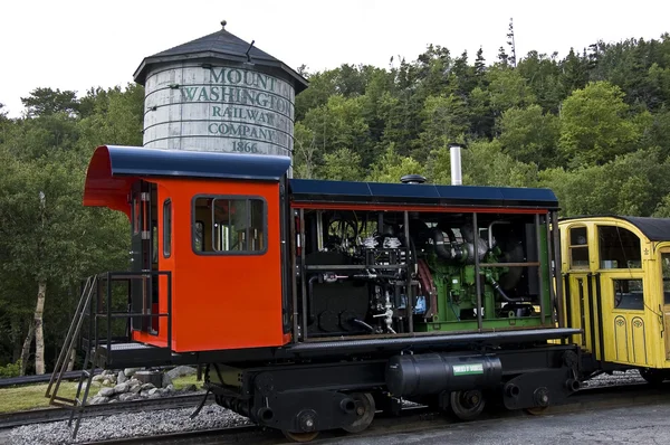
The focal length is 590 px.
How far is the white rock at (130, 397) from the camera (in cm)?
1070.3
